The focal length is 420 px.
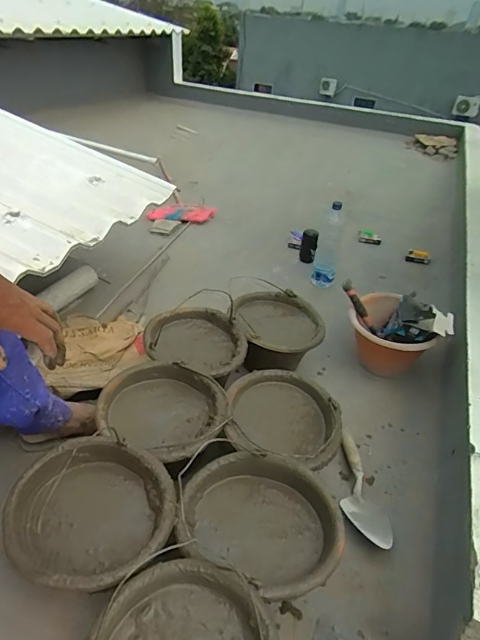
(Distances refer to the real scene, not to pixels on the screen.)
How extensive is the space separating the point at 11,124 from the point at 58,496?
110.5cm

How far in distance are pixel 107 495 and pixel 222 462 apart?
0.660 ft

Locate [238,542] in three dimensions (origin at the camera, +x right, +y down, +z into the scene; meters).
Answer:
(-0.003, 0.363, 0.680)

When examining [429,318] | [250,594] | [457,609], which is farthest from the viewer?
[429,318]

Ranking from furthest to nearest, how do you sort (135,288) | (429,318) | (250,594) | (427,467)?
(135,288) → (429,318) → (427,467) → (250,594)

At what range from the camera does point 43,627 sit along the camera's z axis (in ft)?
2.155

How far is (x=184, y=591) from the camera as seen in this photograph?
0.590m

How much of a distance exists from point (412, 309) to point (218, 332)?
0.498 m

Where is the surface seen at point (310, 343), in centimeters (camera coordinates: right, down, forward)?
(18.0, 6.0, 106.1)

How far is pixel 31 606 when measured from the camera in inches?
26.72

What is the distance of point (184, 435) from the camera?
32.14 inches

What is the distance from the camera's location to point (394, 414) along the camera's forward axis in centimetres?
106.0

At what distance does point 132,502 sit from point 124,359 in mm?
480

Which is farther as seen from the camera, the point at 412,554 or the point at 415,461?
the point at 415,461

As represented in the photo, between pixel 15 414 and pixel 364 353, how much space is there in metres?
0.923

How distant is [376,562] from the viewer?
0.762m

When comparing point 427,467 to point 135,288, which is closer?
point 427,467

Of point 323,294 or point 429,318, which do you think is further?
point 323,294

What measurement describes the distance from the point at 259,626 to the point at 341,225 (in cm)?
114.2

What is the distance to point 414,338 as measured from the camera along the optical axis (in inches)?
41.47

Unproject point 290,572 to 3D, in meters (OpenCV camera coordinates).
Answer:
(0.076, 0.384, 0.635)

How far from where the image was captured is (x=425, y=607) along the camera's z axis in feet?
2.262

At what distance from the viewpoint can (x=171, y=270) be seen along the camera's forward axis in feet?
5.105
